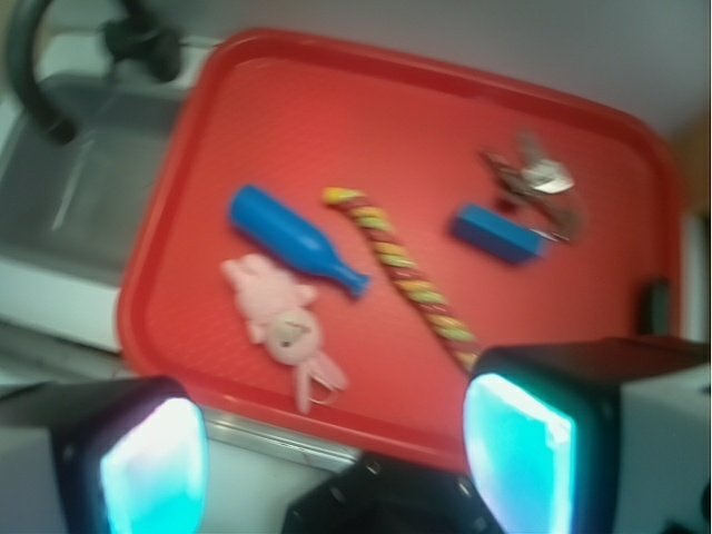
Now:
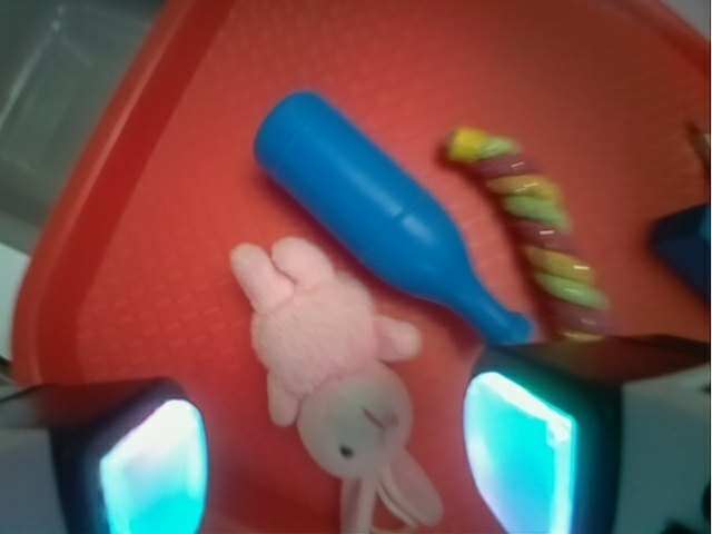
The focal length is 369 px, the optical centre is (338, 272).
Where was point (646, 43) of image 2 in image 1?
[449, 108]
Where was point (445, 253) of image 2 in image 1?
[323, 250]
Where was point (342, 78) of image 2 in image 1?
[269, 167]
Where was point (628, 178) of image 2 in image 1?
[436, 194]
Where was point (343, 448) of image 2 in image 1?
[284, 343]
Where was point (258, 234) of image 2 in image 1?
[233, 254]
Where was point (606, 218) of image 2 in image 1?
[425, 219]
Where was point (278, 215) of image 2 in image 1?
[245, 245]
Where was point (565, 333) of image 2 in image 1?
[399, 282]
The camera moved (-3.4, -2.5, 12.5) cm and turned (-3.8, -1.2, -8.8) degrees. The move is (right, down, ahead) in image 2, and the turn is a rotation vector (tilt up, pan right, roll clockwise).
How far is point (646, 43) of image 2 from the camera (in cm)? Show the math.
Same point in image 1: (449, 108)
Lens distortion: too large to triangulate
Depth by eye ≈ 15.8 cm
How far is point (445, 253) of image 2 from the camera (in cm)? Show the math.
Same point in image 1: (323, 250)
Lens distortion: small
Without the rotation = (323, 250) rotated by (3.8, 1.2, 8.8) degrees = (336, 224)
Shift in x = 336 - 445 = -109 px
Pixels from centre = 336 - 338 = -2 px
Depth = (focal length * move right - pixels from centre * move ahead) / shift = (369 * (-3.4) - (-2) * 12.5) / (-109) = (-1254.6 - (-25)) / (-109) = -1229.6 / (-109) = 11.3 cm
